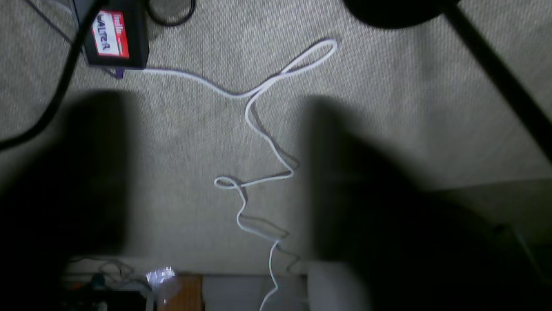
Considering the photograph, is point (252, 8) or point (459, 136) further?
point (459, 136)

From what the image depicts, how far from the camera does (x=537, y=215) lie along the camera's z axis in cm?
130.9

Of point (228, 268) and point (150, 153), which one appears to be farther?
point (228, 268)

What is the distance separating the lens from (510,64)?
2.576 ft

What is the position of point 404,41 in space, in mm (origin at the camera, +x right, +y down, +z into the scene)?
(222, -200, 712)

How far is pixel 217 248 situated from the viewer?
130.9 cm

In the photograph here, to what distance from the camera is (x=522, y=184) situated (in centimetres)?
114.5

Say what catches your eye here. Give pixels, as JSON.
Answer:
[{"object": "white cable", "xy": [248, 114]}]

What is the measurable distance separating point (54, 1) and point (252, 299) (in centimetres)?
130.7

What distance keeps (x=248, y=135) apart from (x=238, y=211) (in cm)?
33.6

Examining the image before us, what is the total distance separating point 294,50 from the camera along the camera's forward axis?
694 mm

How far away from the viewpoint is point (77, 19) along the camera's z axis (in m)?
0.501

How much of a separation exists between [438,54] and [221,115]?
1.391ft

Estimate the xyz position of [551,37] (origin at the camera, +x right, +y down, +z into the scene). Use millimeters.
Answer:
(476, -207, 747)

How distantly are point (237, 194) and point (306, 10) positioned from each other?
0.561m

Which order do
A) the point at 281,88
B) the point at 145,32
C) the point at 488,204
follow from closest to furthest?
the point at 145,32 < the point at 281,88 < the point at 488,204

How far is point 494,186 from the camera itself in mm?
1138

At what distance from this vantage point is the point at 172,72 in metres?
0.696
